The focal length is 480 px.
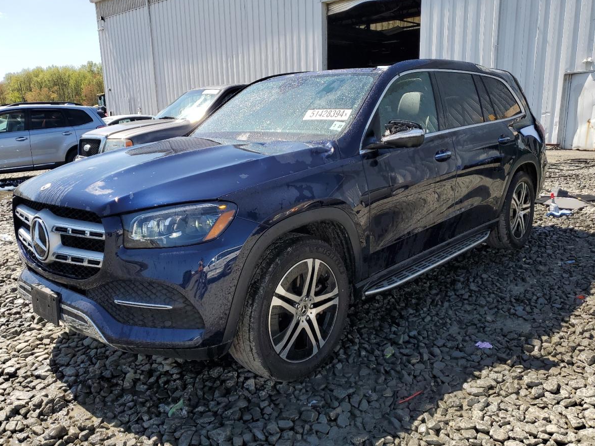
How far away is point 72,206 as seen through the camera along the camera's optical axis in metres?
2.34

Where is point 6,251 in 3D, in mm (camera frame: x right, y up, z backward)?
(-3294, -322, -5394)

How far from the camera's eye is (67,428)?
2.39 m

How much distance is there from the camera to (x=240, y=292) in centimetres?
233

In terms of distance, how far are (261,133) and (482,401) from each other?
2137mm

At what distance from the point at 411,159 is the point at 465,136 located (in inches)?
33.5

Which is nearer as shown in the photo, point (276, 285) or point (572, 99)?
point (276, 285)

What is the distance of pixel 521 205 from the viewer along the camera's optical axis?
4.76 metres

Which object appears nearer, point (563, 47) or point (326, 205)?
point (326, 205)

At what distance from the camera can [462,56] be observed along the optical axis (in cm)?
1301

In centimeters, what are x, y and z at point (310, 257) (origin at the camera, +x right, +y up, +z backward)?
(7, -19, -262)

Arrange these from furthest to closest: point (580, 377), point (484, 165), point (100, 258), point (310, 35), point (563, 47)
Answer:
point (310, 35) > point (563, 47) > point (484, 165) > point (580, 377) > point (100, 258)

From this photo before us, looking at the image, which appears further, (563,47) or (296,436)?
(563,47)

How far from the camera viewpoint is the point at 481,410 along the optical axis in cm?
248

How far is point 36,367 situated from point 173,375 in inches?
35.2

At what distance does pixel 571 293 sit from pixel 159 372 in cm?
323

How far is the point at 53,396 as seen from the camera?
8.71 feet

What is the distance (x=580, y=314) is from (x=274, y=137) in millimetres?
2576

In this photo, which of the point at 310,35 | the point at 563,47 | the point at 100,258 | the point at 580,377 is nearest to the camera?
the point at 100,258

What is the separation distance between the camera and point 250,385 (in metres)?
2.74

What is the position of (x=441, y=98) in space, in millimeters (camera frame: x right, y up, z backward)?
(1133, 975, -3752)

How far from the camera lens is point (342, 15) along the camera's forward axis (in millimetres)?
18740

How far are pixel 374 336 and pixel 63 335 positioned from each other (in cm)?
218
